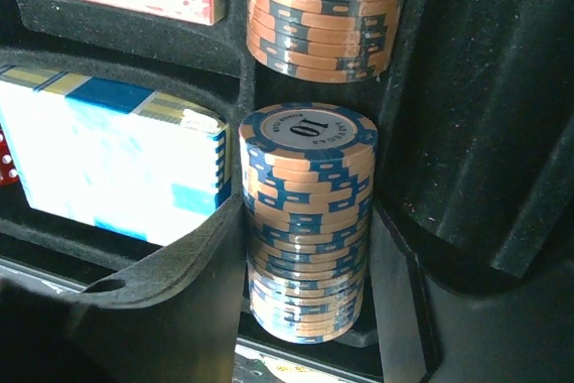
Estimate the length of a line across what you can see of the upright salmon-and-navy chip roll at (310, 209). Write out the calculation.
True span ≈ 7.7 cm
Opposite edges: (307, 104), (315, 343)
Span in pixels = √((315 − 307)² + (343 − 104)²) = 239 px
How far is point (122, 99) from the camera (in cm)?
15.4
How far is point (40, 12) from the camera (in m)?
0.164
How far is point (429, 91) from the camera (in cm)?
14.0
